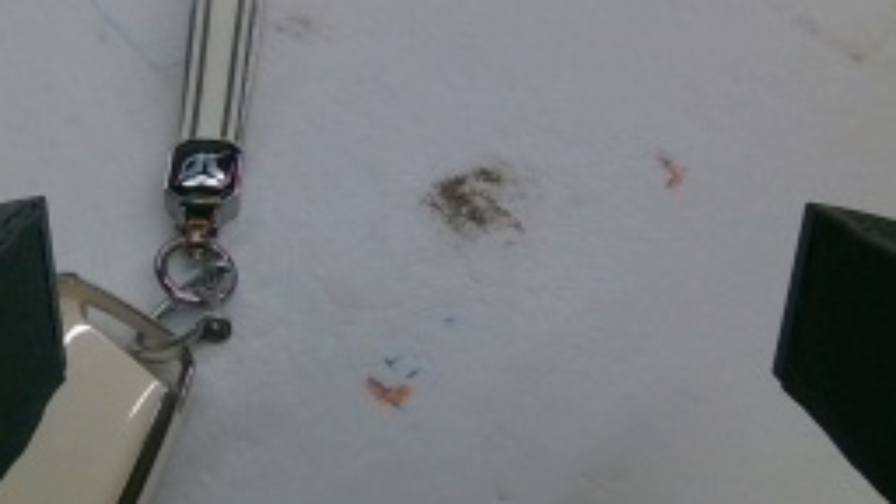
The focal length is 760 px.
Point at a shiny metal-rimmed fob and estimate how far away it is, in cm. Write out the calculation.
Location: (204, 162)
Edges: (178, 130), (241, 136)
Span in pixels = √((241 - 178)² + (136 - 130)²) = 63 px
True span ≈ 1.5 cm
Depth = focal length × true span / span in pixels = 760 × 1.5 / 63 = 18.1 cm
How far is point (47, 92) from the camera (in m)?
0.192
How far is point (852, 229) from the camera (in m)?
0.086
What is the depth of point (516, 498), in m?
0.141
